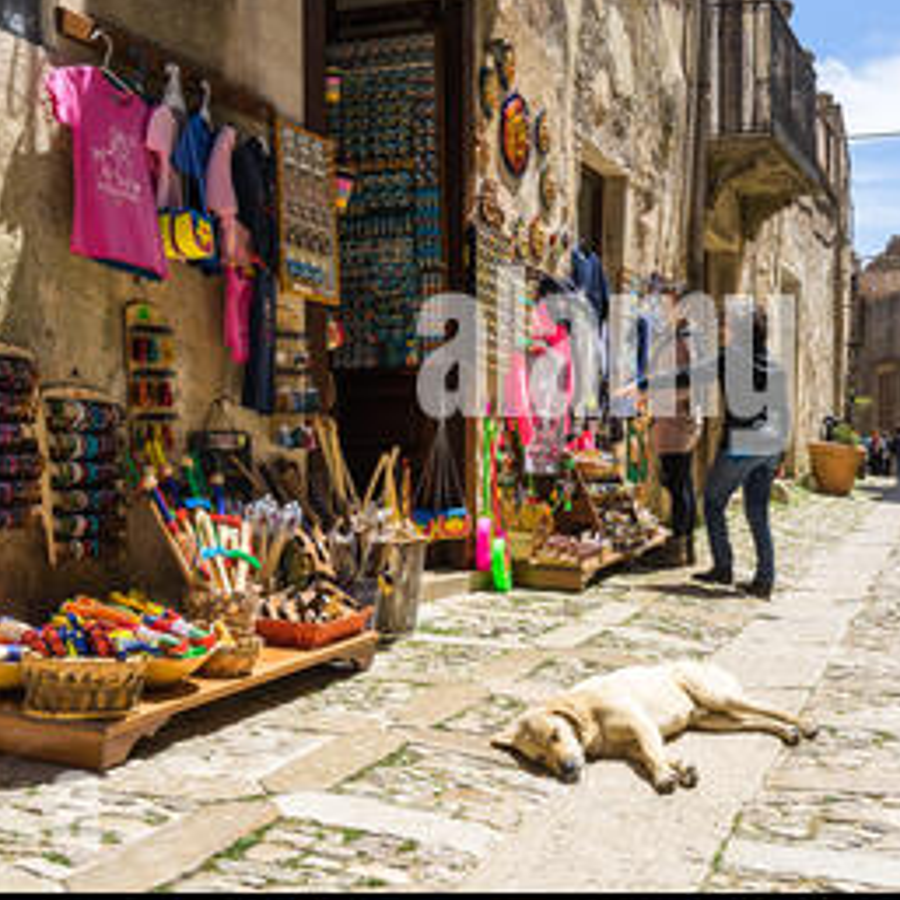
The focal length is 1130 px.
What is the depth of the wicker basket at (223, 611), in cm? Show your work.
Edge pixels: (187, 609), (259, 609)
Physical size ≈ 25.8 cm
Size in the image = 259 - 187 = 72 px
Distance from the camera = focal length × physical size / size in the image = 1130 × 25.8 / 72 = 404.9 cm
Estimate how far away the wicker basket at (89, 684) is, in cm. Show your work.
Edge pixels: (22, 688), (142, 689)
Physical size ≈ 34.6 cm
Size in the image = √((142 - 22)² + (689 - 688)²) = 120 px
Distance from the camera = focal length × physical size / size in the image = 1130 × 34.6 / 120 = 325.8 cm
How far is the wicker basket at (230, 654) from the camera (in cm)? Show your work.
Edge pixels: (200, 676), (259, 638)
Physical size ≈ 23.7 cm
Size in the image = √((259 - 200)² + (676 - 638)²) = 70 px
Distance from the camera = focal length × physical size / size in the image = 1130 × 23.7 / 70 = 382.6 cm
